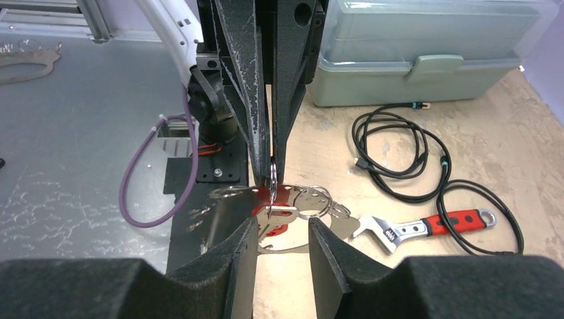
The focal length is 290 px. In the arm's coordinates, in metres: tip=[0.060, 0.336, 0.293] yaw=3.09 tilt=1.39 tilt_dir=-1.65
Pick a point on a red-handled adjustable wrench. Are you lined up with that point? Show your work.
Red-handled adjustable wrench: at (473, 219)
Spot straight below the gripper: (261, 297)
Error right in the picture ~ 0.339 m
Error up in the picture ~ 0.119 m
Picture right, in the arm's axes = (cos(yaw), sin(yaw)) = (cos(3.09), sin(3.09)) = (-0.999, 0.052)
Picture up, in the arm's axes = (-sin(yaw), cos(yaw)) = (-0.052, -0.999)
Move = error right * picture right + error up * picture up = 0.339 * (-0.999, 0.052) + 0.119 * (-0.052, -0.999) = (-0.345, -0.101) m
New position = tip + move = (0.060, 0.336) + (-0.345, -0.101) = (-0.285, 0.235) m
Distance to move = sqrt((-0.345)**2 + (-0.101)**2) = 0.359 m
Lined up (within 0.02 m)? 0.359 >= 0.02, so no
